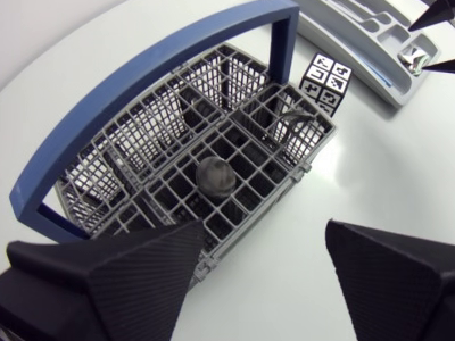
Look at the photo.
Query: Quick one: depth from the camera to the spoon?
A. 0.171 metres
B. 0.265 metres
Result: A
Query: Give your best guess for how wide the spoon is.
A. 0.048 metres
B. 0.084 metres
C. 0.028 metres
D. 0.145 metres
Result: C
